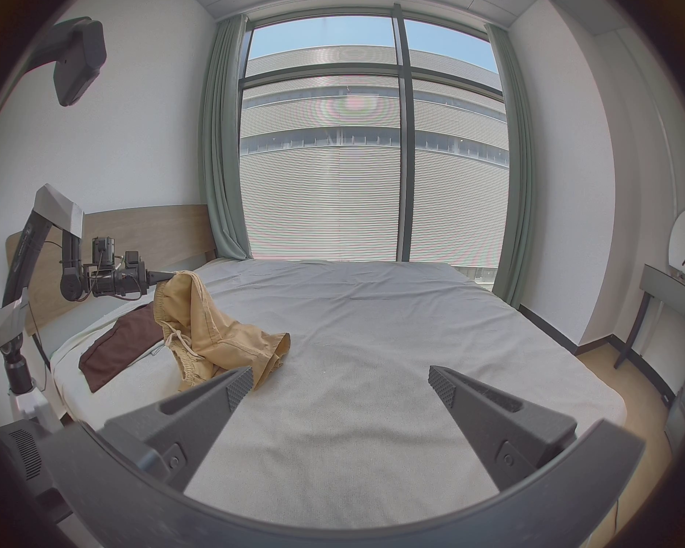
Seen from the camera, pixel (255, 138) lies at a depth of 1292 millimeters.
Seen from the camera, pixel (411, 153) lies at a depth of 1225 millimeters.
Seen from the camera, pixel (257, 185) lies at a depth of 1408 millimeters.
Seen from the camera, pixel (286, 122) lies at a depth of 1268 millimeters.
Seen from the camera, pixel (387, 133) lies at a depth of 1309 millimeters.
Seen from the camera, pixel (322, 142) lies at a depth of 1328 millimeters.
